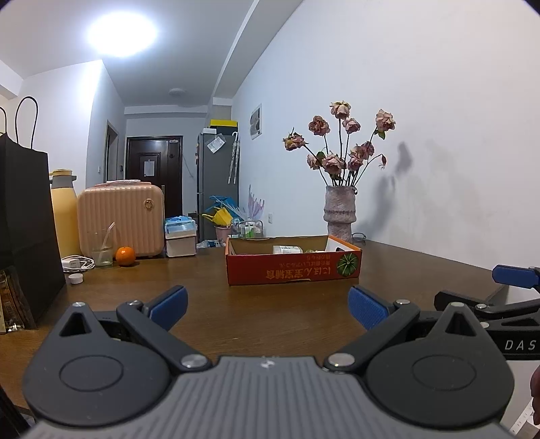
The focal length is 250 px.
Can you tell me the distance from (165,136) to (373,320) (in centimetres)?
527.5

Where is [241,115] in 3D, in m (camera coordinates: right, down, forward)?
(-0.397, -1.523, 3.257)

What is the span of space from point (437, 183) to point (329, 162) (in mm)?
406

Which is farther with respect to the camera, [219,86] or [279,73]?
[219,86]

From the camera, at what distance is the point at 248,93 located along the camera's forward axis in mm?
2895

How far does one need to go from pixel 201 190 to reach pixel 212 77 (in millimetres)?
1768

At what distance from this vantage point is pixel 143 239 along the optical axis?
72.6 centimetres

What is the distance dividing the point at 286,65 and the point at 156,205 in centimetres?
179.4

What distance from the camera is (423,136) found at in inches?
30.57

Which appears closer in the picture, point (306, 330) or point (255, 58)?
point (306, 330)

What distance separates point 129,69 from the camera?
101.99 inches

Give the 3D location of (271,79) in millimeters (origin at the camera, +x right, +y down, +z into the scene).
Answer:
(17, -1430, 2174)

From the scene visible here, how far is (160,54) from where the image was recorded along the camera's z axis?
7.823 ft

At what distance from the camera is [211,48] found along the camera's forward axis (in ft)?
7.972

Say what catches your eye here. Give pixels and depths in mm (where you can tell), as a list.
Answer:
- black paper bag [24, 236]
- white bottle [287, 250]
- yellow flask [64, 216]: 606 mm
- peach case [122, 217]: 691 mm
- glass [101, 250]
- white cap [75, 279]: 469 mm

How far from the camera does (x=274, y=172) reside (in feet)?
7.273

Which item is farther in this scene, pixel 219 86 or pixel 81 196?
pixel 219 86

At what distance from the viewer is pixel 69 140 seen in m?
2.129
